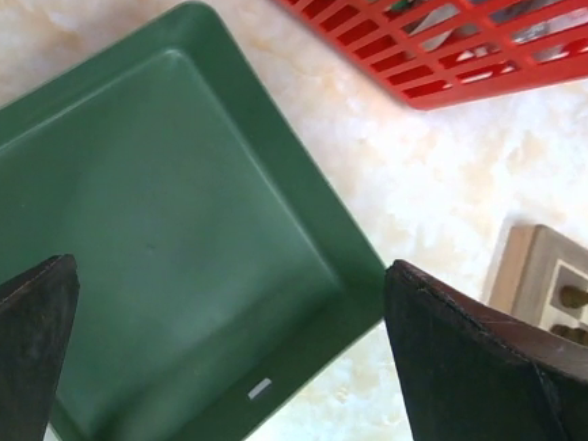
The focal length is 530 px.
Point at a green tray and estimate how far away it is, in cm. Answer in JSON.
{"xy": [154, 164], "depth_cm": 31.9}
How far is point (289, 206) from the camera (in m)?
0.339
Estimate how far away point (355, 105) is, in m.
0.366
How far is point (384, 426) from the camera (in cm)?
34.8
